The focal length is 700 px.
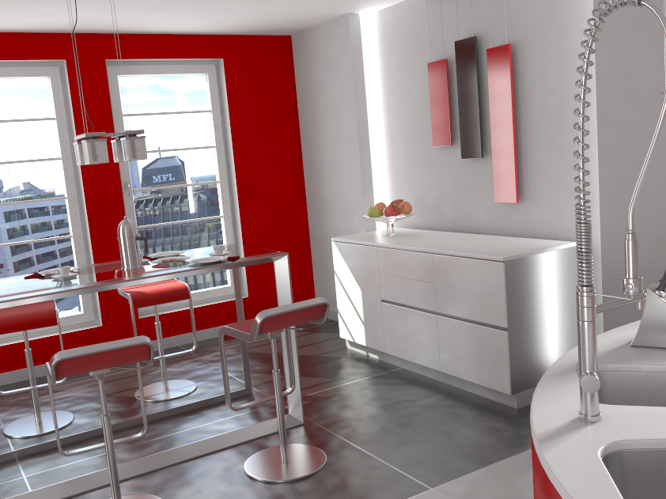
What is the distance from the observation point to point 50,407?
15.4 ft

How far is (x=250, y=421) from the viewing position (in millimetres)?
4146

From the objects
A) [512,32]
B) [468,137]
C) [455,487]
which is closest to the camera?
[455,487]

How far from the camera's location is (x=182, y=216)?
6085mm

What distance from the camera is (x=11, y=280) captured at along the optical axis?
375 cm

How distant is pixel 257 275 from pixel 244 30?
2131mm

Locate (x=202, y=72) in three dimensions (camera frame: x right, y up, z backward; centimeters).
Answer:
(-113, 153, -607)

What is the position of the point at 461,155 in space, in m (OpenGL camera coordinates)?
(0.90, 0.66, -4.90)

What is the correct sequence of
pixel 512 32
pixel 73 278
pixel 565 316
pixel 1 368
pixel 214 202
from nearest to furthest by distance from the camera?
1. pixel 73 278
2. pixel 565 316
3. pixel 512 32
4. pixel 1 368
5. pixel 214 202

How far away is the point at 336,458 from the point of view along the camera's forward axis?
354cm

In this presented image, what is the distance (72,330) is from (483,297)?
11.1ft

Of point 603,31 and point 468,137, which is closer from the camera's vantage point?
point 603,31

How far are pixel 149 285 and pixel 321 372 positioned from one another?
1.33 m

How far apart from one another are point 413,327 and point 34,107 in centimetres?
335

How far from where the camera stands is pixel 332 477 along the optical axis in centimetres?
334

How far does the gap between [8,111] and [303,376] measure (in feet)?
9.81

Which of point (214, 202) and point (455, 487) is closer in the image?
point (455, 487)

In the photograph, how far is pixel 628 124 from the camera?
3.59 meters

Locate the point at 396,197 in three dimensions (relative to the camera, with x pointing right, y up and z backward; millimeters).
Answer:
(519, 425, -5719)

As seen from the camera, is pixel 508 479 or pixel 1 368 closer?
pixel 508 479

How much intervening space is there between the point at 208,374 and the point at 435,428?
198cm

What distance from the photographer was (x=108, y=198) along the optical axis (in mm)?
5627

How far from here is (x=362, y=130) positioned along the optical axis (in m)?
5.72
